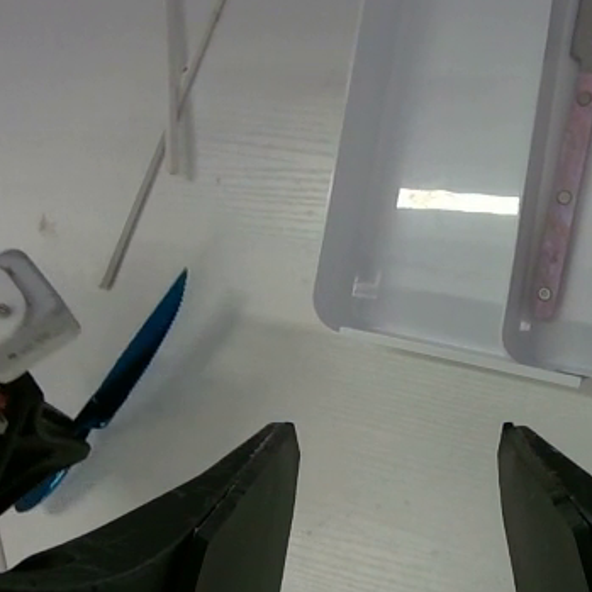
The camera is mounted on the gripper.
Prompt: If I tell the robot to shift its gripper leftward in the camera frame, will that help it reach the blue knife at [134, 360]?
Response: yes

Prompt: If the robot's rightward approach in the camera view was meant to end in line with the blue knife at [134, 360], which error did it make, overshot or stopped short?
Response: overshot

